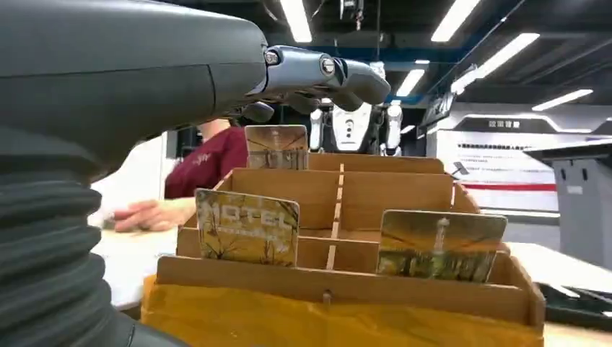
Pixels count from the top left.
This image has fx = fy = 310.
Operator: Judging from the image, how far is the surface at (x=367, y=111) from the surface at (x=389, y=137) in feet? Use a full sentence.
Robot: The Euclidean distance from the surface at (x=367, y=111) to the surface at (x=389, y=137) measures 0.8 feet.
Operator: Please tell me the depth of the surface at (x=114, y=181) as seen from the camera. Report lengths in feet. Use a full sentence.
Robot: The estimated depth of the surface at (x=114, y=181) from the camera is 1.9 feet.
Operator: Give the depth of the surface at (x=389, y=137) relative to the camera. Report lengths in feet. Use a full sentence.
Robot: The depth of the surface at (x=389, y=137) is 7.2 feet.
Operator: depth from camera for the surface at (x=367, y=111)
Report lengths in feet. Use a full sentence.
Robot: Looking through the camera, the surface at (x=367, y=111) is about 7.4 feet away.
